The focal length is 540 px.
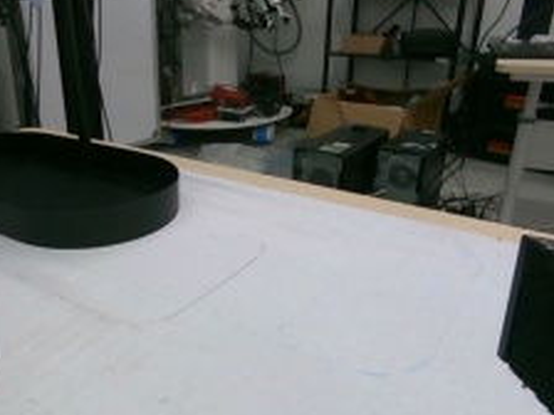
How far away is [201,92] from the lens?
10.260 ft

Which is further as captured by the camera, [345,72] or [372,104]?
[345,72]

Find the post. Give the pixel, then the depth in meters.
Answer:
[77, 53], 0.483 meters

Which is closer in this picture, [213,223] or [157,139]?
[213,223]

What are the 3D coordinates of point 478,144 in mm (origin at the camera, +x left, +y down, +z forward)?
(-953, -299, 2809)

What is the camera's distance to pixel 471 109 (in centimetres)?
278.0

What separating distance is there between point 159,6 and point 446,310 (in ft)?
9.278

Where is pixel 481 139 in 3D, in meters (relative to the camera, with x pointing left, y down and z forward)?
(-0.959, -0.321, 2.795)

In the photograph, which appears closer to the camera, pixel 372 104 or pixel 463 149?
pixel 372 104

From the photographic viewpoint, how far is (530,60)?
1359 millimetres

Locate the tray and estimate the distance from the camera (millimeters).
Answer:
(48, 193), 478 millimeters

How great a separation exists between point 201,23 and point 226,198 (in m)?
2.611

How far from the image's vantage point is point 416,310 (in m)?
0.324

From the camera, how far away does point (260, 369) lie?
26.5cm

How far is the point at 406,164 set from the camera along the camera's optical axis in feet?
5.746

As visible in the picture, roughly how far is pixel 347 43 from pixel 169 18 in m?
0.975

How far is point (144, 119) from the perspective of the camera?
2.464 meters

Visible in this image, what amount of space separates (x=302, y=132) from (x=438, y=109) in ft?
2.512

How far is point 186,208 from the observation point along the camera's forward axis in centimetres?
45.5
